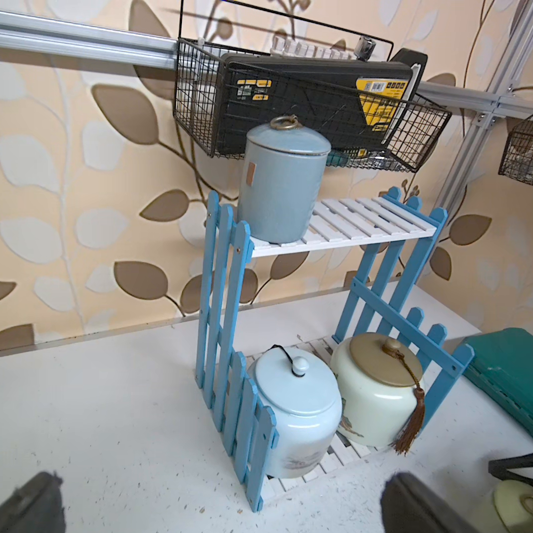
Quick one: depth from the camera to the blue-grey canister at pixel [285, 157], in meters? 0.290 meters
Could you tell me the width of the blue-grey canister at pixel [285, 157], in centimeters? 7.4 centimeters
